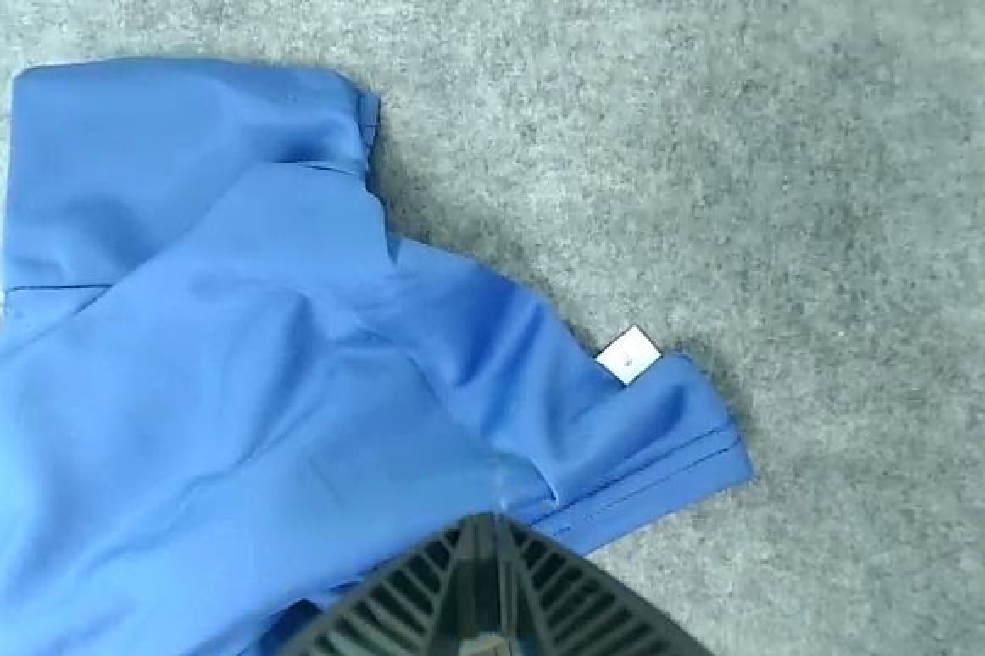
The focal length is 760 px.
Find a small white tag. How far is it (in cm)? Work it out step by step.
Pixel: (629, 355)
Edges: (612, 373), (648, 337)
Apparent size = √((648 − 612)² + (373 − 337)²) = 51 px
True size ≈ 1.6 cm
Distance from the camera = focal length × true size / apparent size = 760 × 1.6 / 51 = 23.8 cm
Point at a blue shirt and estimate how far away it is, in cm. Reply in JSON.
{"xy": [219, 373], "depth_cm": 21.5}
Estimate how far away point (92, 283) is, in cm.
22.2
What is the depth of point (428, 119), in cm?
23.7
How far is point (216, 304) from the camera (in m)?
0.214
